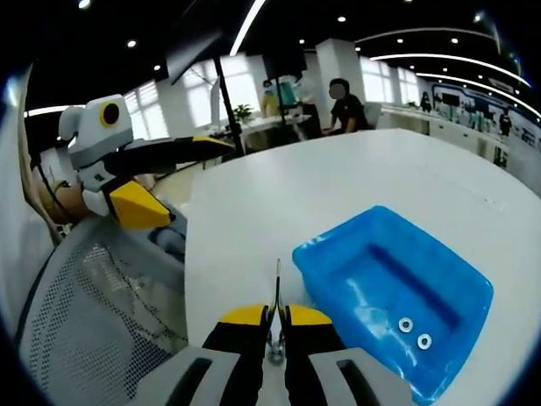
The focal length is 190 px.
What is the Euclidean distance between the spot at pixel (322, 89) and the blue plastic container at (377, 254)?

172.7 inches.

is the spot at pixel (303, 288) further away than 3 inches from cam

Yep.

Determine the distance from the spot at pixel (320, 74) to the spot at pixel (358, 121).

106.3 inches.

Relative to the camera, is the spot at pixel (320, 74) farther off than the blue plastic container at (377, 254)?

Yep.

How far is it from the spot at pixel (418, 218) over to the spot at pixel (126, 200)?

13.6 inches.

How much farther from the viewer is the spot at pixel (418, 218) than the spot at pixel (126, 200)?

5.2 inches.

